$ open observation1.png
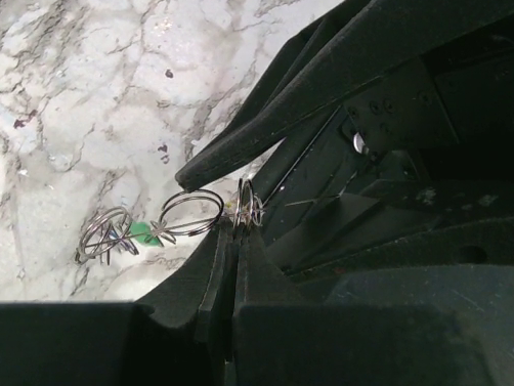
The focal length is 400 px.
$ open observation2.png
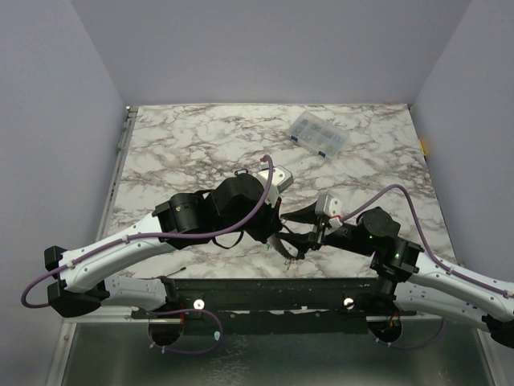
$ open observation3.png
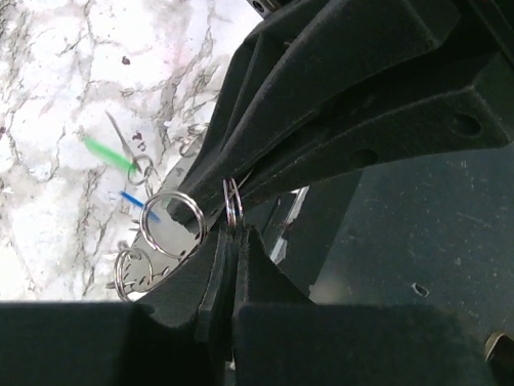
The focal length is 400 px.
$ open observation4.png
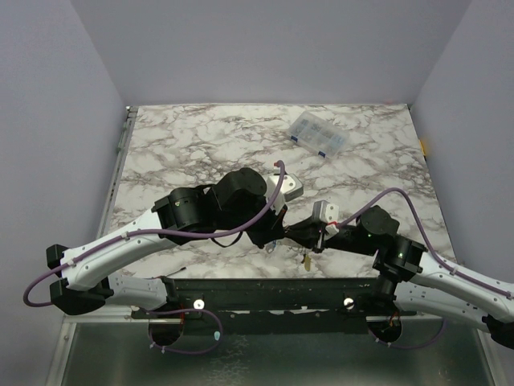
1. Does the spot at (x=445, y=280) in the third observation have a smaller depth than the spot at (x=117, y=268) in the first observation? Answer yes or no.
no
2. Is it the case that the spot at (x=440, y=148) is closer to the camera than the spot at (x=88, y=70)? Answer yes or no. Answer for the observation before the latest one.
yes
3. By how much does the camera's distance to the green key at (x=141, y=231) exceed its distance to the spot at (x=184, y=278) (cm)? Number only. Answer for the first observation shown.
31.5
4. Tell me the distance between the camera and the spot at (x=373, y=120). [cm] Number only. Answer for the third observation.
11.1
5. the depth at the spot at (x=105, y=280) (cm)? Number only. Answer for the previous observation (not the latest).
40.7
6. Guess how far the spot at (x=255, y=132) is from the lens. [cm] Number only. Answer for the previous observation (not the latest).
12.9
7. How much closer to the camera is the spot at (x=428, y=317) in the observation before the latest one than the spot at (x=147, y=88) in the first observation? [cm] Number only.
37.8
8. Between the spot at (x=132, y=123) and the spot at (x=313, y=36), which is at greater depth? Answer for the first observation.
spot at (x=132, y=123)
